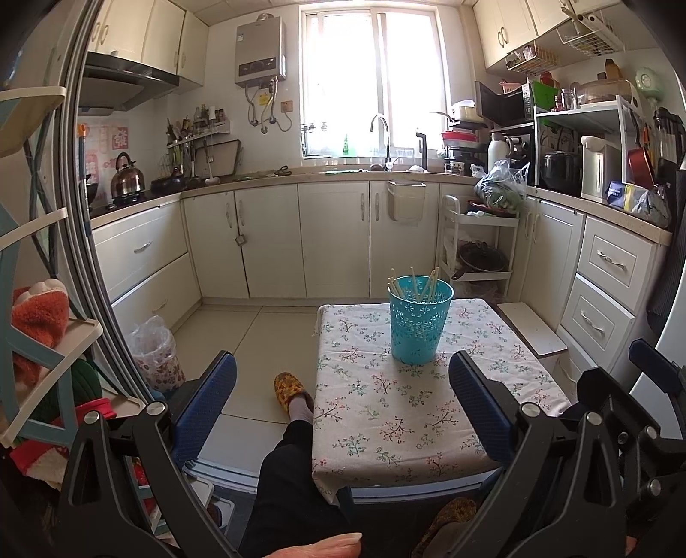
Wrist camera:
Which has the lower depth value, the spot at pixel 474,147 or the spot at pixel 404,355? spot at pixel 404,355
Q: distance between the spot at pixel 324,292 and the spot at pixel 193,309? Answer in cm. 88.0
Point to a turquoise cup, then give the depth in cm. 419,324, 48.0 centimeters
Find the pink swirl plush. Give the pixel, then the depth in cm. can't see any pink swirl plush
